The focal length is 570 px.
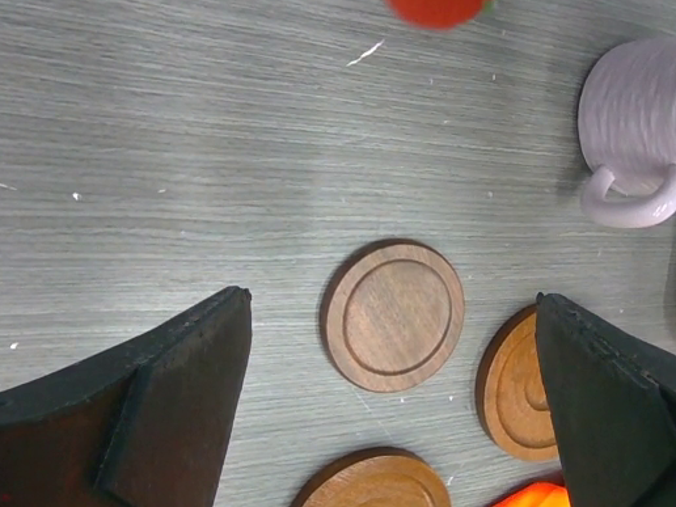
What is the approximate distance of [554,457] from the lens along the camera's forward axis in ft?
1.262

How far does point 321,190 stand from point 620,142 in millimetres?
183

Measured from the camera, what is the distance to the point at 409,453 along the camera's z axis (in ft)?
1.142

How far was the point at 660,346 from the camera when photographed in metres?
0.416

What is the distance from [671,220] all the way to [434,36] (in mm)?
235

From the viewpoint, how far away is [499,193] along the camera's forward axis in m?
0.345

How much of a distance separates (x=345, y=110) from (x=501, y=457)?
25.3cm

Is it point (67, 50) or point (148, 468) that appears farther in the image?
point (67, 50)

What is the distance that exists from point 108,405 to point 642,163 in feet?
1.065

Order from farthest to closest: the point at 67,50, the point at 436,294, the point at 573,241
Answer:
the point at 573,241 > the point at 436,294 > the point at 67,50

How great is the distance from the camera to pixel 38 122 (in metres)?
0.261

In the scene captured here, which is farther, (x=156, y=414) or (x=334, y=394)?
(x=334, y=394)

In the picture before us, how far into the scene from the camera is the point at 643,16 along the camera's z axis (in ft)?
1.179

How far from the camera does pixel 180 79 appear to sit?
0.275 metres

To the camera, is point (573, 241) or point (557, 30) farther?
point (573, 241)

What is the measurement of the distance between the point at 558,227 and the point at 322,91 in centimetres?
18.2

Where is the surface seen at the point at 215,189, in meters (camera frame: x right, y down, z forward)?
(-0.060, -0.032, 0.289)

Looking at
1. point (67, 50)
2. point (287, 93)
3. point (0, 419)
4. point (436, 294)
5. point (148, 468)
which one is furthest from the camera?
point (436, 294)

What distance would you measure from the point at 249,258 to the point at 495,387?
17.6 cm

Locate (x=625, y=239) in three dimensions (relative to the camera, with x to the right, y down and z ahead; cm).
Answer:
(20.7, -1.0, 38.6)

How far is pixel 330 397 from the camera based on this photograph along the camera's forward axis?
0.330 metres

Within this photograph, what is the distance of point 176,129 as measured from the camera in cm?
27.9

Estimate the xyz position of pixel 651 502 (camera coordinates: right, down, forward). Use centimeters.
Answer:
(4.5, 3.6, 7.8)
